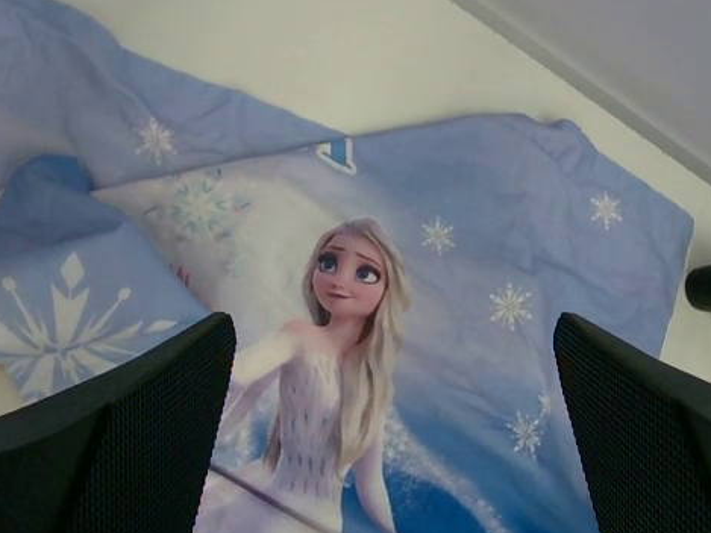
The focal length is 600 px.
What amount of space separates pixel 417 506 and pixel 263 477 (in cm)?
13.2

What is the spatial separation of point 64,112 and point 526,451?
0.466 meters

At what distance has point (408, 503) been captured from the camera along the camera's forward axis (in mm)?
488

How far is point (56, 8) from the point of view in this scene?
1.438ft

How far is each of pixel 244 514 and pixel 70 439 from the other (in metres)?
0.399

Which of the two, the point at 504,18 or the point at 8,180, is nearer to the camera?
the point at 8,180

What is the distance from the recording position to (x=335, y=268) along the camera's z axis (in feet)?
1.595

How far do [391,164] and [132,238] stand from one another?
22.9cm

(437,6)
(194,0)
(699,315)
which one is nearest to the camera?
(194,0)

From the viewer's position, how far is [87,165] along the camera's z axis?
1.424 feet

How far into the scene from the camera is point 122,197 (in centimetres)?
44.0

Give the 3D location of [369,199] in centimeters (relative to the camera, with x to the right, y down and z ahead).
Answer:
(1.2, -5.7, 50.6)

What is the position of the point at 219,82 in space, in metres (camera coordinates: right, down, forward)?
(-0.107, -0.145, 0.475)

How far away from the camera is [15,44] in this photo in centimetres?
42.8

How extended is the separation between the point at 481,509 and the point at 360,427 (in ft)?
0.448

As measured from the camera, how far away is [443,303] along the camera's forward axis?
518 millimetres

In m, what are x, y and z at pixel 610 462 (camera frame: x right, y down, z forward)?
(0.050, 0.038, 0.113)

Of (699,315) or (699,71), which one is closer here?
(699,71)

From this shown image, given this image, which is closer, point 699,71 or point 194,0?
point 194,0

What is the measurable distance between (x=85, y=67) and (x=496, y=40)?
372mm

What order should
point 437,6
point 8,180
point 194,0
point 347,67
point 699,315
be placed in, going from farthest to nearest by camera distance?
1. point 699,315
2. point 437,6
3. point 347,67
4. point 194,0
5. point 8,180

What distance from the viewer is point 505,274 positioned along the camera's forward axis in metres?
0.545

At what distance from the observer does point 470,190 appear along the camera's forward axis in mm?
542
